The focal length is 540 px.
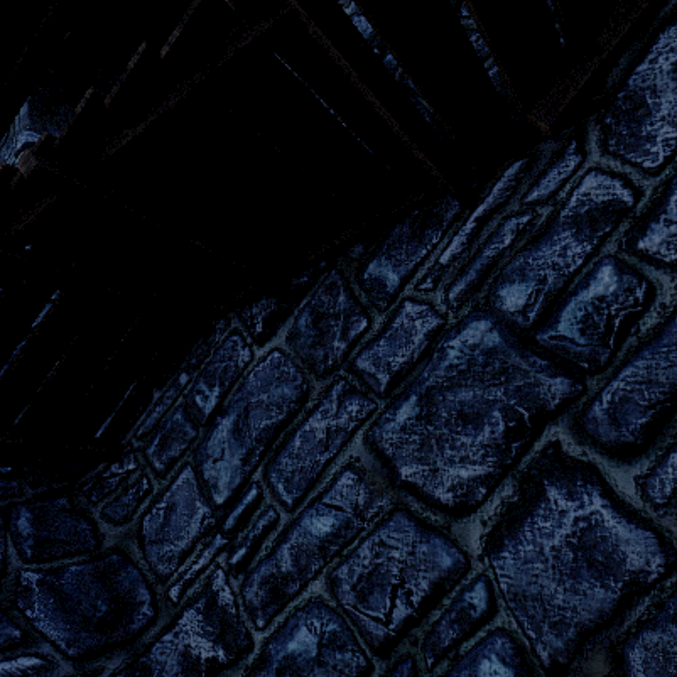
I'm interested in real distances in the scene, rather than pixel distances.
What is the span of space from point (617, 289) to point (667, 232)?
0.37m

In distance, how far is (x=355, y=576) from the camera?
310 cm

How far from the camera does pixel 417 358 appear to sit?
3.24 metres

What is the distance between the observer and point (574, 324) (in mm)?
2731

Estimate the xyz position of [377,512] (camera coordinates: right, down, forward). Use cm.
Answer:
(24, 102, 313)

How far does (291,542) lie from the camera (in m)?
3.44

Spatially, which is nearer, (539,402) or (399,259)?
(539,402)

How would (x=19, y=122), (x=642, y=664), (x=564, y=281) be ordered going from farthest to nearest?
(x=19, y=122) → (x=564, y=281) → (x=642, y=664)

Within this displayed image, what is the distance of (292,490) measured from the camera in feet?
11.6

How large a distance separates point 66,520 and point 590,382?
410 centimetres

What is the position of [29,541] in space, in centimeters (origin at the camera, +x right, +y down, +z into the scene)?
(-227, 152, 423)

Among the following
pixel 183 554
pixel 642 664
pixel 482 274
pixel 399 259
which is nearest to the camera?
pixel 642 664

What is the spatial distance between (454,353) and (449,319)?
22 cm

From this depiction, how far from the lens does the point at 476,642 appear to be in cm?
260

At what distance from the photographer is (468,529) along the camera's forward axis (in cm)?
278

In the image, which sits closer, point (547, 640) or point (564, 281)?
point (547, 640)

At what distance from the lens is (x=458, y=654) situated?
8.67 feet

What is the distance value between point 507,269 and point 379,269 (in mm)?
893

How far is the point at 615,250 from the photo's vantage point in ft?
8.88

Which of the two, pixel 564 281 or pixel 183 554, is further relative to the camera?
pixel 183 554

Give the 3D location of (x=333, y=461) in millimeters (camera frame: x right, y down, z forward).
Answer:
(-14, 782, 3409)

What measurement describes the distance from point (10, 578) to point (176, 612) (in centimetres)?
114

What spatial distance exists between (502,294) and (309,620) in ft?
7.35
